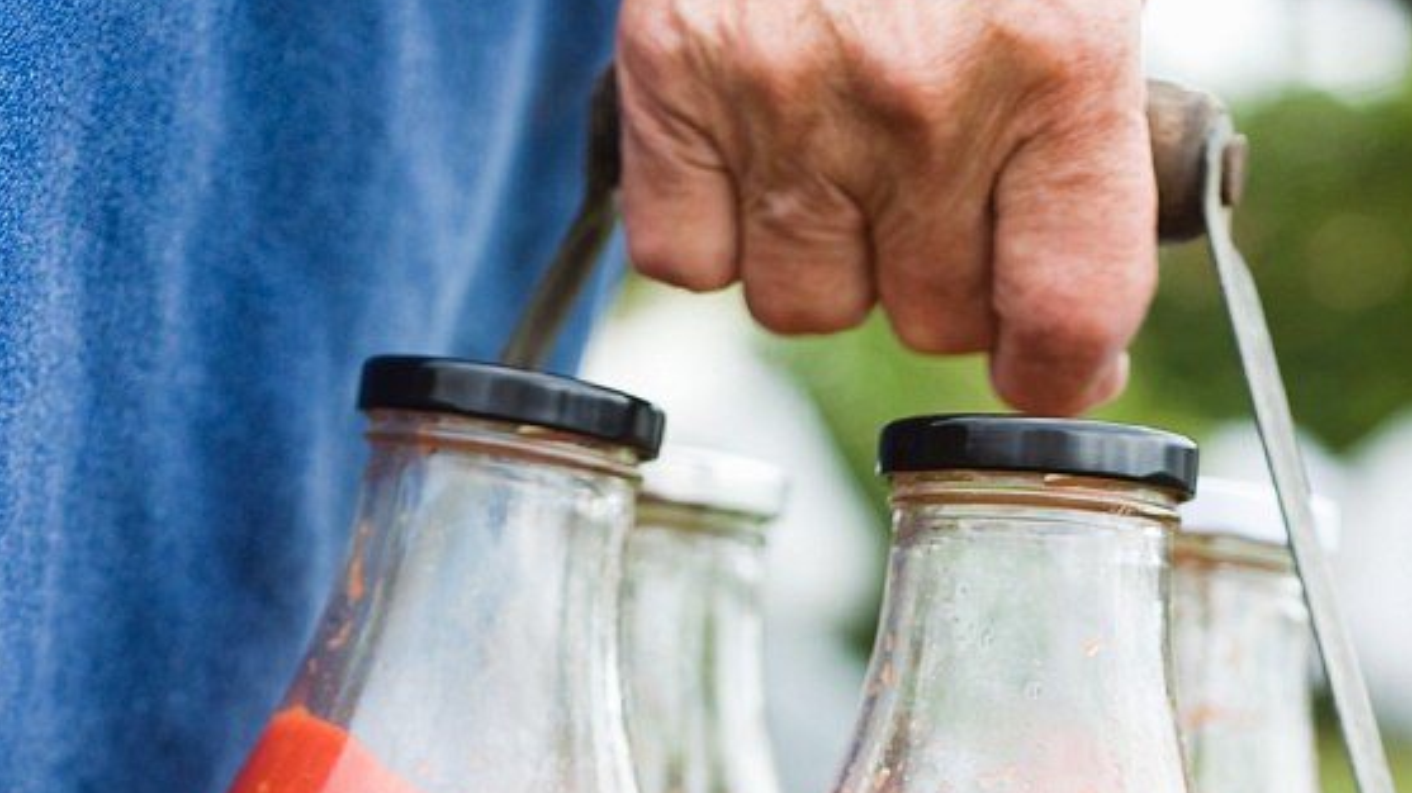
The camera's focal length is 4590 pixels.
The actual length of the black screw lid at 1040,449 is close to 4.7 centimetres.
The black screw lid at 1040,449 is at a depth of 69.0 centimetres.
